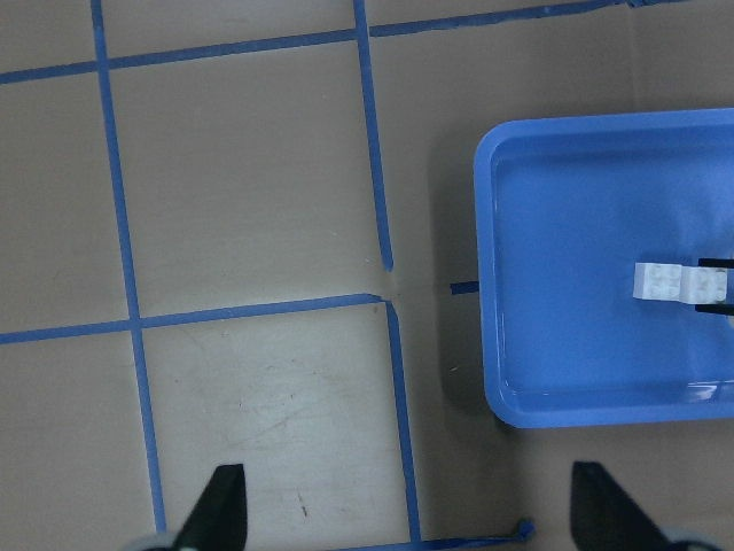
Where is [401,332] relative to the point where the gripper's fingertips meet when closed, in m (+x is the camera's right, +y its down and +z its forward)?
(0.016, -0.005, 0.335)

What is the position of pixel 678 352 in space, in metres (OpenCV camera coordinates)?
(0.283, 0.072, 0.488)

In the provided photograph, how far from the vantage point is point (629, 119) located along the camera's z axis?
0.452 metres

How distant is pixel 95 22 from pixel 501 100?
15.01 inches

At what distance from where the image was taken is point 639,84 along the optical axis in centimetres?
47.9

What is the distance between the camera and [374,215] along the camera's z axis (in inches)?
19.33

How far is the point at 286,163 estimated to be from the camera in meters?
0.491

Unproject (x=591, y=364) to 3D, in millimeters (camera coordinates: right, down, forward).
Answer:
(203, 83, 491)

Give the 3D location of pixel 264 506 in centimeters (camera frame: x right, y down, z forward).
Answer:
(-10.3, 22.2, 50.6)

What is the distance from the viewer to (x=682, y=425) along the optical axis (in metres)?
0.492

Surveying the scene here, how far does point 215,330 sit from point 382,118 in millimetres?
251

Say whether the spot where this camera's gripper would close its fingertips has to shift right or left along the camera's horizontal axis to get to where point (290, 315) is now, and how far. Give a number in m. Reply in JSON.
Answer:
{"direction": "left", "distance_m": 0.088}

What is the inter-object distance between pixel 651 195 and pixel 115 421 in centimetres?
54.4

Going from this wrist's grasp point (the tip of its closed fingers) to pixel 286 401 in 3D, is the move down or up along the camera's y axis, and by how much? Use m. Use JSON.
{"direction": "down", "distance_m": 0.061}

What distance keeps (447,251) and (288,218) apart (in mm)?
151

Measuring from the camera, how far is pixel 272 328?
0.498 meters

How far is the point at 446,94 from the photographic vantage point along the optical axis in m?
0.484

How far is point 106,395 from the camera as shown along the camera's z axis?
505 mm

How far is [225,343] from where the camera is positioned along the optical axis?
0.500 m

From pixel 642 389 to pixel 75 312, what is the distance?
53.6 cm

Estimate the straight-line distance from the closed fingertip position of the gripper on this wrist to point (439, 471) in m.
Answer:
0.366
